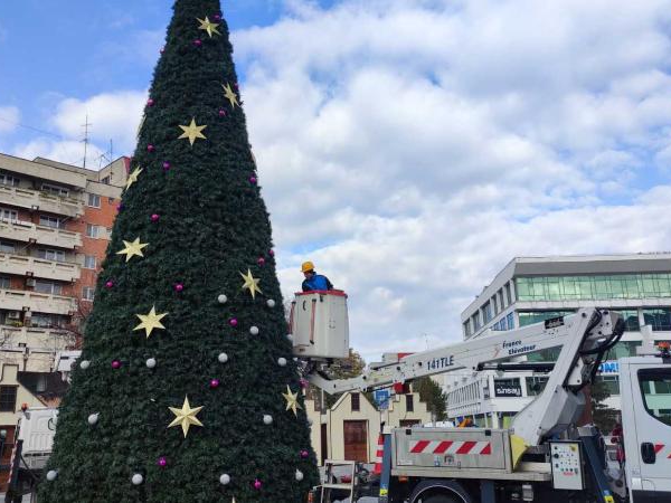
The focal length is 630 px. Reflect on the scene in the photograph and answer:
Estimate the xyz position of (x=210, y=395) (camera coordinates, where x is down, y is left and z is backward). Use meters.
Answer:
(1.83, 1.59, -7.99)

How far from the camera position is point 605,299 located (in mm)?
74044

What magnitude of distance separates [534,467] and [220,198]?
19.0 ft

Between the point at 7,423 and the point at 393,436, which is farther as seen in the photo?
the point at 7,423

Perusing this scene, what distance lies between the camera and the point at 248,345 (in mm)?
8431

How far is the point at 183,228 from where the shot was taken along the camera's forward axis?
29.0 ft

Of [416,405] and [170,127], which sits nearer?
[170,127]

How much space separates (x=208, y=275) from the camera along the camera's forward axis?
28.2 feet

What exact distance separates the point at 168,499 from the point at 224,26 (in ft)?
24.5

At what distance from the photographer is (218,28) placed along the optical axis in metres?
10.5

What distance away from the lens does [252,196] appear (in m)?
9.54

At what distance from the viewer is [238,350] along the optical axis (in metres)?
8.32

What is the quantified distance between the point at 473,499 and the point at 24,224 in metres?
45.1

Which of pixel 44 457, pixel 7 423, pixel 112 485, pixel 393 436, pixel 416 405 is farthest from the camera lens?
pixel 416 405

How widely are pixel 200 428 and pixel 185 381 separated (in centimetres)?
62

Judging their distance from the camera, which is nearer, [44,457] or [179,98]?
[179,98]

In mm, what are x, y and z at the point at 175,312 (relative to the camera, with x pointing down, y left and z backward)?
(808, 2132, -8325)

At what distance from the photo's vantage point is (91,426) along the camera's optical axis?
7.99 m

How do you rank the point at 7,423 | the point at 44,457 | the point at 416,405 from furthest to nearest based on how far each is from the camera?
the point at 416,405, the point at 7,423, the point at 44,457

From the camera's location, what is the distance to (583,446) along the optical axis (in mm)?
8619

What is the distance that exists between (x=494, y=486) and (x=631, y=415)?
2059 mm

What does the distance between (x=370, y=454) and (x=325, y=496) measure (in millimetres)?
25512

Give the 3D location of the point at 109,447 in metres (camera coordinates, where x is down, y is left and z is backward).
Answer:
(2.45, 2.83, -7.81)
